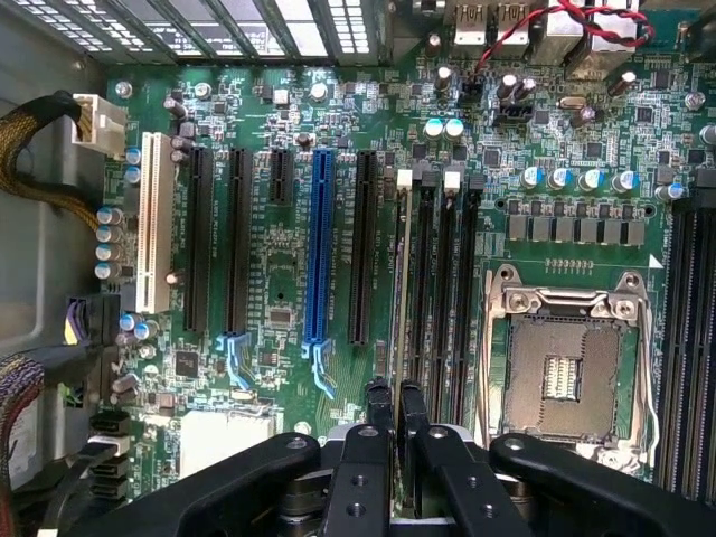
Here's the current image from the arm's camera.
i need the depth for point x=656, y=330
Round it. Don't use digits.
eight inches
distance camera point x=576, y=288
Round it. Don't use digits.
eight inches
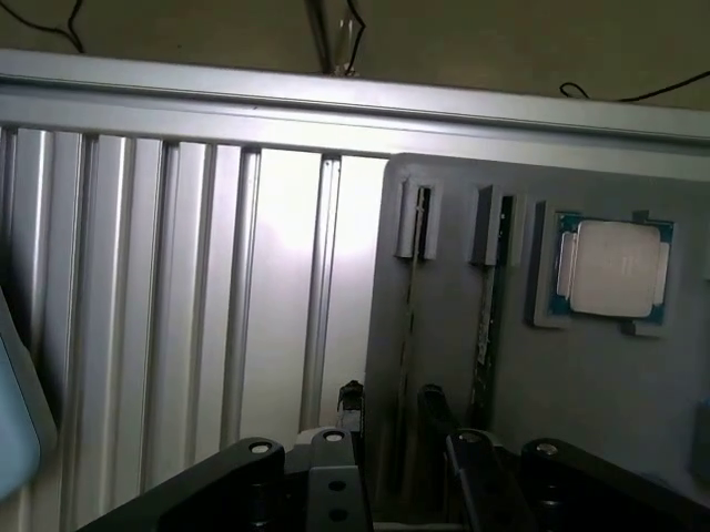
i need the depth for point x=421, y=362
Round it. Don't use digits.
eight inches
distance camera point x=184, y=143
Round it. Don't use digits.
eight inches
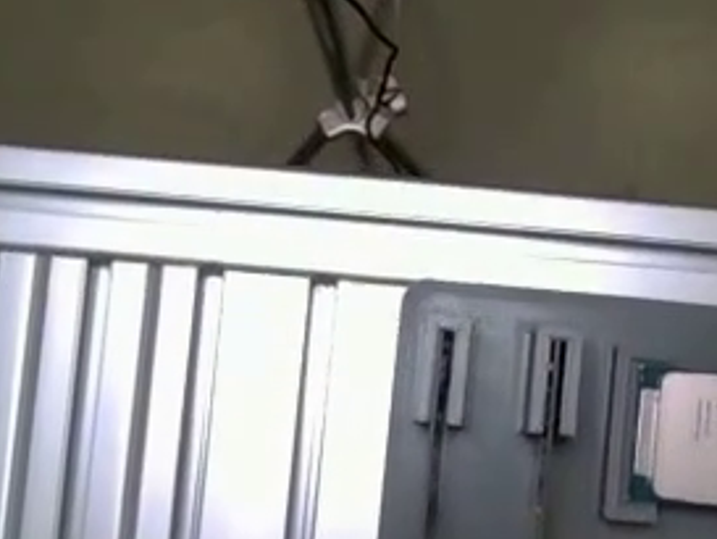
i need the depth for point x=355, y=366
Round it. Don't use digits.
fourteen inches
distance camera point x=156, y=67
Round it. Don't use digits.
fifty inches
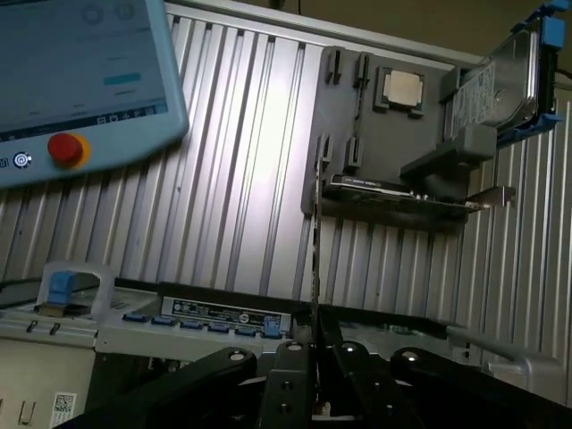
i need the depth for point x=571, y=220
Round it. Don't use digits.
eighteen inches
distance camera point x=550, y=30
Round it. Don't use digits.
twelve inches
